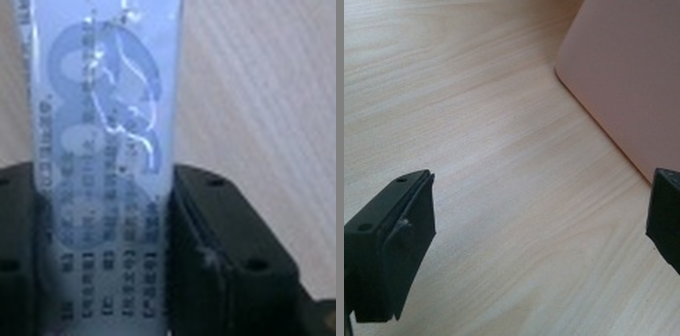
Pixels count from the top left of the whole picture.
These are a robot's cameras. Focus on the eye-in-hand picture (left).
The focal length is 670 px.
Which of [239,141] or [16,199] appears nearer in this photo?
[16,199]

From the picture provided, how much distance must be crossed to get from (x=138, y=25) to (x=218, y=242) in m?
0.030

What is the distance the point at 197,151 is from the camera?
7.00 inches

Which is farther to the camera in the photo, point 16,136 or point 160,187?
point 16,136

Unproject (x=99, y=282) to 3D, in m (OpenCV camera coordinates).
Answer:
(-0.010, 0.017, 0.097)

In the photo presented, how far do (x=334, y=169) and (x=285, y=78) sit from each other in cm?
2.7

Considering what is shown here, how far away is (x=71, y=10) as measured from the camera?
3.45 inches

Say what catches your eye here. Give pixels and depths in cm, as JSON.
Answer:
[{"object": "white tube", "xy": [99, 120], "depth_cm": 9.2}]

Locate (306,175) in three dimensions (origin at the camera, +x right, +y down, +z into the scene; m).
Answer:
(0.035, 0.002, 0.182)

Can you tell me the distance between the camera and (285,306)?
79 mm

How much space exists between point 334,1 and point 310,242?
6.2cm

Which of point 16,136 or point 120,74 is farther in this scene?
point 16,136

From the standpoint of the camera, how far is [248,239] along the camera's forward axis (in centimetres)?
8.6

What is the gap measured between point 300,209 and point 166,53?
10.1cm

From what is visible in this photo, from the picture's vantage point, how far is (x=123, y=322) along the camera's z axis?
99mm

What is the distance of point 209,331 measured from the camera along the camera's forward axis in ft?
0.273

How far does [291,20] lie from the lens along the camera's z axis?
0.176 m

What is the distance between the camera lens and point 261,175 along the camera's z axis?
181 mm
